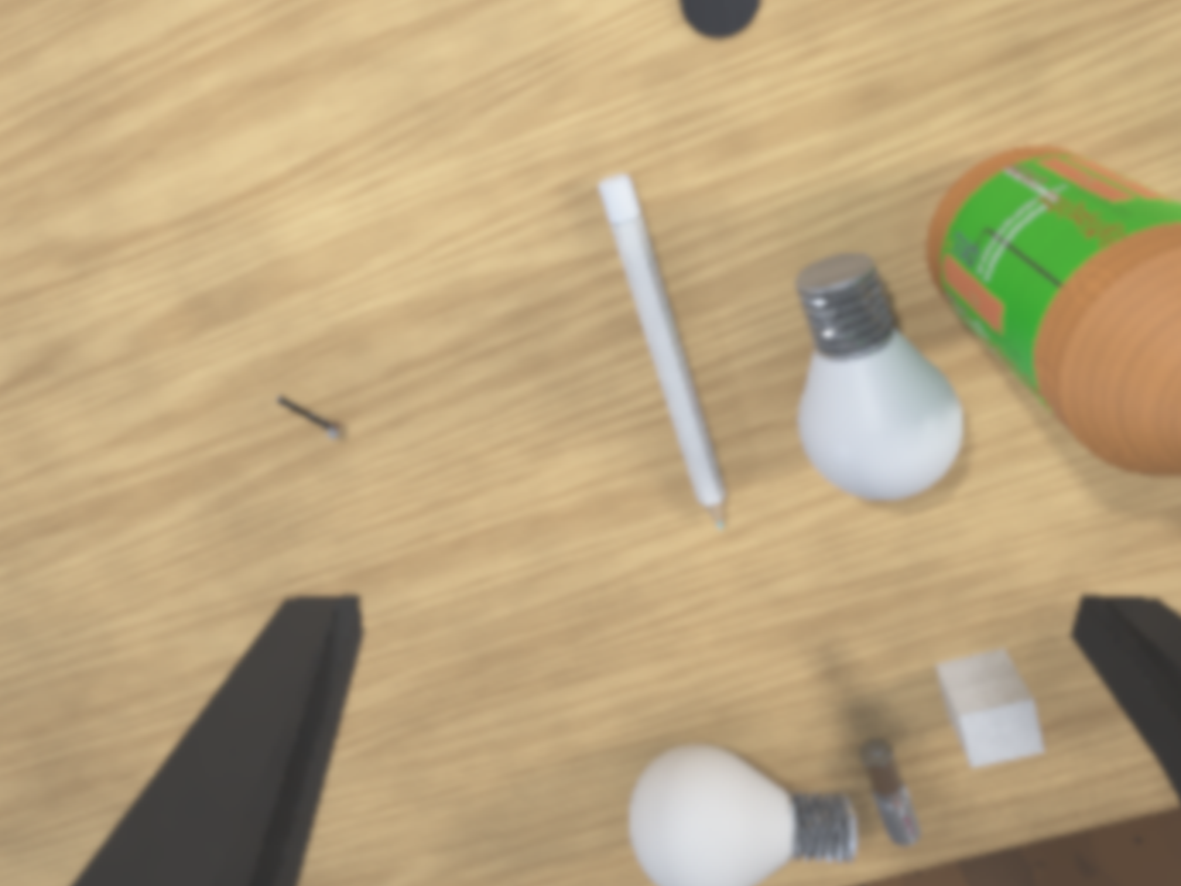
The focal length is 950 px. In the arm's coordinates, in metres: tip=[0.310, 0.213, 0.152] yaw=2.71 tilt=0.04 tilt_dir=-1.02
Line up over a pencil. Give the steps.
Pencil: at (662, 340)
Going straight down, the gripper lands at: (629, 136)
Offset right in the picture ≈ 0.013 m
Offset up in the picture ≈ -0.068 m
Picture right, in the arm's axes = (cos(yaw), sin(yaw)) = (cos(2.71), sin(2.71)) = (-0.908, 0.418)
Picture up, in the arm's axes = (-sin(yaw), cos(yaw)) = (-0.418, -0.908)
Move = offset right × picture right + offset up × picture up = 0.013 × (-0.908, 0.418) + (-0.068) × (-0.418, -0.908) = (0.017, 0.067) m
New position = tip + move = (0.310, 0.213) + (0.017, 0.067) = (0.327, 0.280) m
Distance to move = √(0.017² + 0.067²) = 0.069 m
Lined up to begin with (within 0.02 m)? 0.069 ≥ 0.02, so no
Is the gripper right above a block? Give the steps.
Block: at (991, 709)
Going straight down, the gripper lands at: (629, 136)
Offset right in the picture ≈ 0.142 m
Offset up in the picture ≈ -0.212 m
Picture right, in the arm's axes = (cos(yaw), sin(yaw)) = (cos(2.71), sin(2.71)) = (-0.908, 0.418)
Picture up, in the arm's axes = (-sin(yaw), cos(yaw)) = (-0.418, -0.908)
Move = offset right × picture right + offset up × picture up = 0.142 × (-0.908, 0.418) + (-0.212) × (-0.418, -0.908) = (-0.040, 0.252) m
New position = tip + move = (0.310, 0.213) + (-0.040, 0.252) = (0.270, 0.465) m
Distance to move = √((-0.040)² + 0.252²) = 0.255 m
Lined up (within 0.02 m)? 0.255 ≥ 0.02, so no
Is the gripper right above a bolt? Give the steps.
Bolt: at (320, 422)
Going straight down, the gripper lands at: (629, 136)
Offset right in the picture ≈ -0.111 m
Offset up in the picture ≈ -0.104 m
Picture right, in the arm's axes = (cos(yaw), sin(yaw)) = (cos(2.71), sin(2.71)) = (-0.908, 0.418)
Picture up, in the arm's axes = (-sin(yaw), cos(yaw)) = (-0.418, -0.908)
Move = offset right × picture right + offset up × picture up = -0.111 × (-0.908, 0.418) + (-0.104) × (-0.418, -0.908) = (0.144, 0.048) m
New position = tip + move = (0.310, 0.213) + (0.144, 0.048) = (0.454, 0.261) m
Distance to move = √(0.144² + 0.048²) = 0.152 m
Lined up (within 0.02 m)? 0.152 ≥ 0.02, so no
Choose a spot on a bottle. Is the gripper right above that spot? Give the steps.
Bottle: at (1162, 333)
Going straight down, the gripper lands at: (629, 136)
Offset right in the picture ≈ 0.113 m
Offset up in the picture ≈ -0.019 m
Picture right, in the arm's axes = (cos(yaw), sin(yaw)) = (cos(2.71), sin(2.71)) = (-0.908, 0.418)
Picture up, in the arm's axes = (-sin(yaw), cos(yaw)) = (-0.418, -0.908)
Move = offset right × picture right + offset up × picture up = 0.113 × (-0.908, 0.418) + (-0.019) × (-0.418, -0.908) = (-0.095, 0.064) m
New position = tip + move = (0.310, 0.213) + (-0.095, 0.064) = (0.215, 0.277) m
Distance to move = √((-0.095)² + 0.064²) = 0.115 m
Lined up (within 0.02 m)? 0.115 ≥ 0.02, so no
